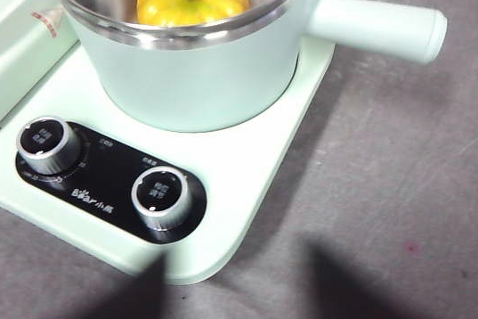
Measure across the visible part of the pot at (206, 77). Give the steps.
True span ≈ 21.4 cm
Edges: (77, 35), (444, 35)
Span in the image = 444 − 77 = 367 px
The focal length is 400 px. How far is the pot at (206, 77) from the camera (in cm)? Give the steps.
Distance = focal length × true span ÷ span in the image = 400 × 21.4 ÷ 367 = 23.3 cm
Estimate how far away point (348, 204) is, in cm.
31.0
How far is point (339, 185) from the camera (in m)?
0.318
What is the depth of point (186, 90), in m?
0.238
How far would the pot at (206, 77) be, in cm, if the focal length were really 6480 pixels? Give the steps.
Distance = focal length × true span ÷ span in the image = 6480 × 21.4 ÷ 367 = 377.9 cm
